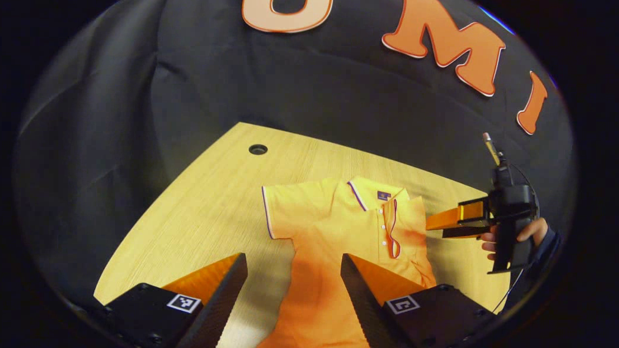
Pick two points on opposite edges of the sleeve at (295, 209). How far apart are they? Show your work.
Actual size ≈ 14.7 cm
Edge pixels: (265, 213), (330, 206)
Size in the image = √((330 − 265)² + (213 − 206)²) = 65 px
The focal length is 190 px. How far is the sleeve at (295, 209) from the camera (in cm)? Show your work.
Depth = focal length × actual size ÷ size in the image = 190 × 14.7 ÷ 65 = 43.0 cm
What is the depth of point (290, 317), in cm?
22.1
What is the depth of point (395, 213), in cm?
40.1
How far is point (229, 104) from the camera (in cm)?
60.5
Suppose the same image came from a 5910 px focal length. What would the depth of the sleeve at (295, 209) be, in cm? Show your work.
Depth = focal length × actual size ÷ size in the image = 5910 × 14.7 ÷ 65 = 1336.6 cm
